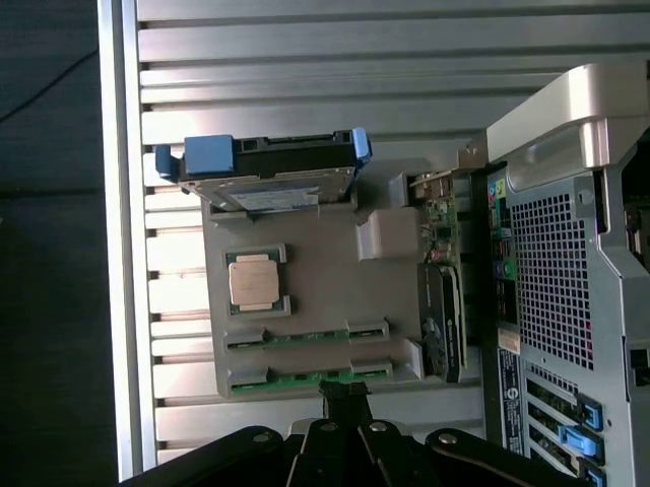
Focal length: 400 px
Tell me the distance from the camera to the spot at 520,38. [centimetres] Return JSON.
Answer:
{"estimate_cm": 39.2}
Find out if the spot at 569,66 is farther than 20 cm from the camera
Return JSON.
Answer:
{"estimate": true}
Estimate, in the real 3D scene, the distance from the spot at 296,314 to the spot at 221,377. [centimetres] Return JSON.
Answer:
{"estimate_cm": 9.1}
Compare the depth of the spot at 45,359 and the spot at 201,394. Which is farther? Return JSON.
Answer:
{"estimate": "spot at 45,359"}
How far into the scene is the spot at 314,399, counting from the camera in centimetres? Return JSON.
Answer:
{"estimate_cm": 37.4}
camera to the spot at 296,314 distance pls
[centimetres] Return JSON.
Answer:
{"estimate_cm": 36.9}
